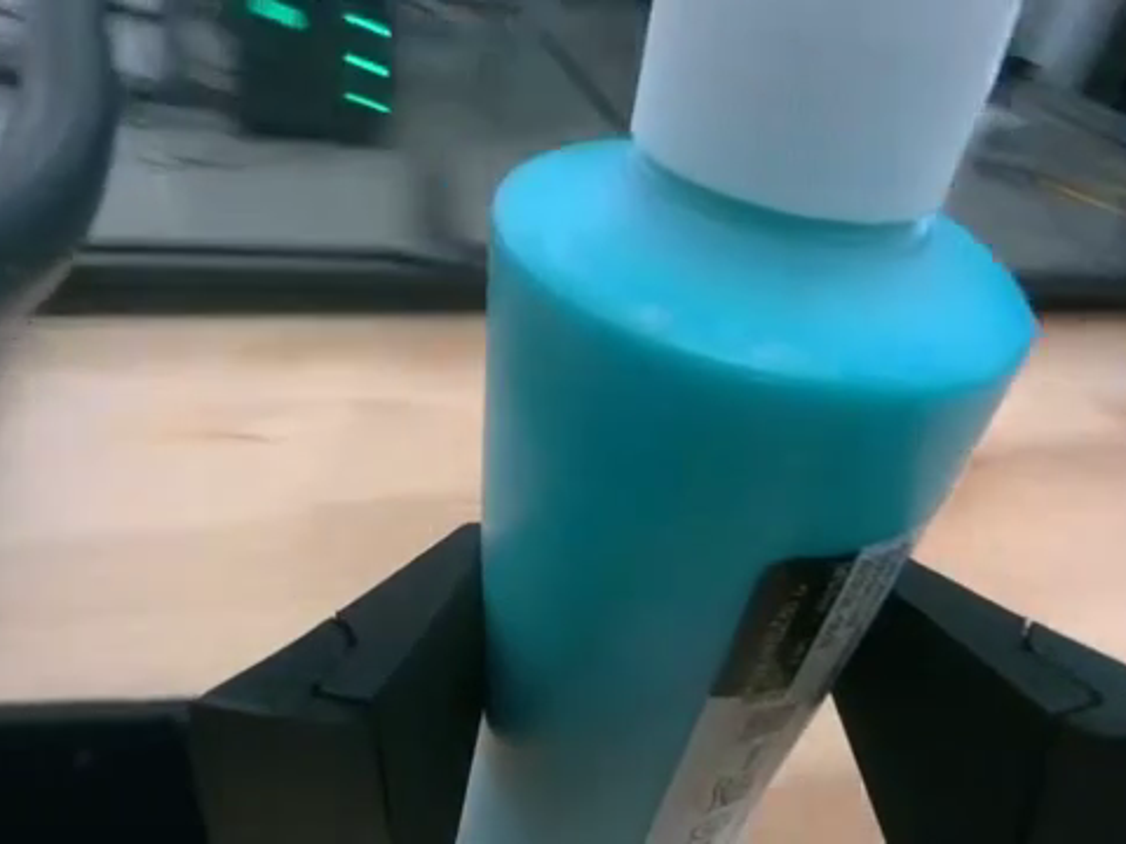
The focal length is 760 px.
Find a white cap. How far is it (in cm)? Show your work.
Pixel: (810, 101)
Endpoints: (634, 111), (979, 111)
Size in the image = 979 − 634 = 345 px
True size ≈ 2.5 cm
Distance = focal length × true size / size in the image = 760 × 2.5 / 345 = 5.5 cm
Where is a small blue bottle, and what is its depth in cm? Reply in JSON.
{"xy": [763, 329], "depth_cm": 5.2}
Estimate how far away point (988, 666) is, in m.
0.067
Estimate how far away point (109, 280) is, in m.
0.248
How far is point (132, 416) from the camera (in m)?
0.220
